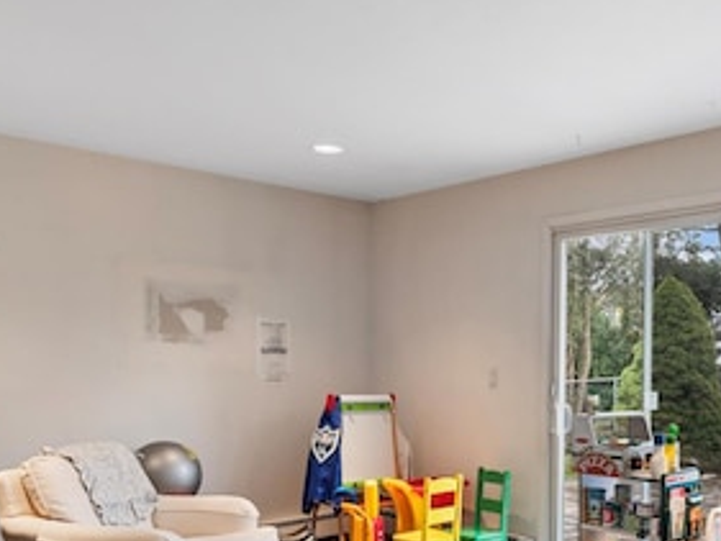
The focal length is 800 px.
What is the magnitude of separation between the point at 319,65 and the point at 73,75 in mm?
1041

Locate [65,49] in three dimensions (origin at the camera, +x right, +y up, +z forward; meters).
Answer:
(-1.07, 0.81, 3.40)

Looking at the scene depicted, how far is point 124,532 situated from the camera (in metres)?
3.40

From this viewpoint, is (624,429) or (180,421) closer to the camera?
(624,429)

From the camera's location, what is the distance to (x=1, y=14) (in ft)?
10.2

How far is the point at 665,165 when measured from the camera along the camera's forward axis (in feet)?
13.3

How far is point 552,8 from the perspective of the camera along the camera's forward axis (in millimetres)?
2721

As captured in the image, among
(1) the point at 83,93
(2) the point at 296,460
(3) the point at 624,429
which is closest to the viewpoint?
(3) the point at 624,429

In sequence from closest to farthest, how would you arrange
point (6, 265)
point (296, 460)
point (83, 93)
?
point (83, 93) → point (6, 265) → point (296, 460)

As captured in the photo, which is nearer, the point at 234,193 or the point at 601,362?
the point at 601,362

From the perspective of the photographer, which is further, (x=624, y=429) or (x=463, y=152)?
(x=463, y=152)

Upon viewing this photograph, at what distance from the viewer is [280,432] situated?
5373mm

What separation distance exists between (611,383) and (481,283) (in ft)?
3.67

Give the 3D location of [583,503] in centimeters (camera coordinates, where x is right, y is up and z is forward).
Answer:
(80, -84, 273)

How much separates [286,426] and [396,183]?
176cm

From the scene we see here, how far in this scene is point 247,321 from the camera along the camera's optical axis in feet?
17.4

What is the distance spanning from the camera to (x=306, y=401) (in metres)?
5.50

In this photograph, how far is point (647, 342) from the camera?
13.6 ft

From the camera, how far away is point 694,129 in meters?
3.88

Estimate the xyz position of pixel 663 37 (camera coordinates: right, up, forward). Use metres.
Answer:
(1.10, 0.84, 2.87)

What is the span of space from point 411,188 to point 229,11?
2.64 meters

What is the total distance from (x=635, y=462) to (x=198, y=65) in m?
2.30

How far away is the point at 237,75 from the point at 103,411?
2.20 m
